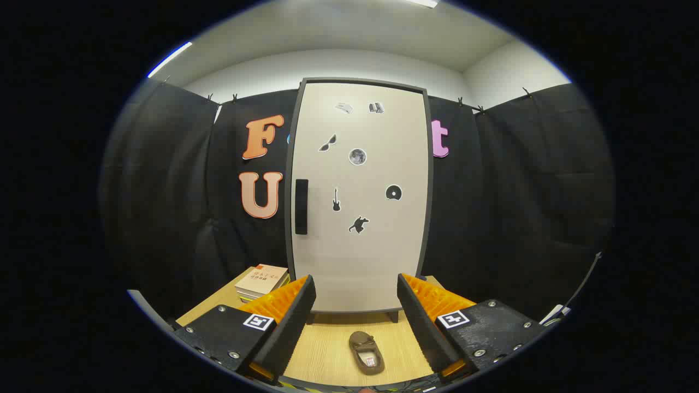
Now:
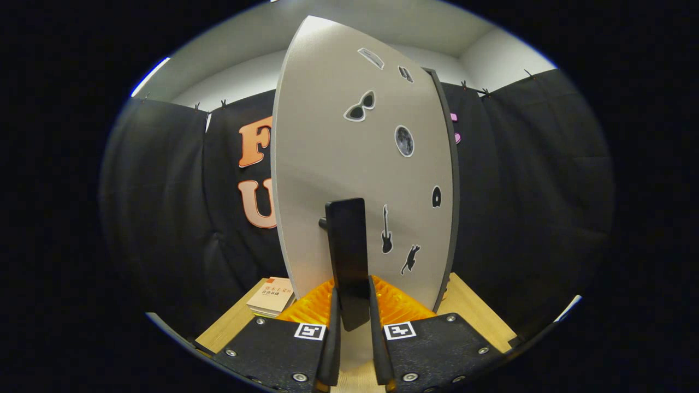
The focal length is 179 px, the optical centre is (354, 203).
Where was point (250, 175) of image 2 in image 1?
[252, 167]
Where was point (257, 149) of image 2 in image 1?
[262, 144]
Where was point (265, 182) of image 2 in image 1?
[265, 175]
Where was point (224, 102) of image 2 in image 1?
[235, 96]
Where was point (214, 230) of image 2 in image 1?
[211, 210]
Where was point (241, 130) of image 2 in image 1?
[249, 124]
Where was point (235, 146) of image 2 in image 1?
[241, 138]
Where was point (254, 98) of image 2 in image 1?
[263, 96]
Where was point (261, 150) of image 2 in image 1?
[265, 146]
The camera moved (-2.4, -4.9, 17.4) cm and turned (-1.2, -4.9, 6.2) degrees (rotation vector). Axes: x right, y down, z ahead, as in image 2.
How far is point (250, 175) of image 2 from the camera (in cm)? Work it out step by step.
Match in image 1: (252, 167)
Lens distortion: too large to triangulate
Estimated depth ≈ 83.5 cm
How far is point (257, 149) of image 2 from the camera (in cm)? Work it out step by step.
Match in image 1: (262, 144)
Lens distortion: too large to triangulate
Estimated depth ≈ 82.1 cm
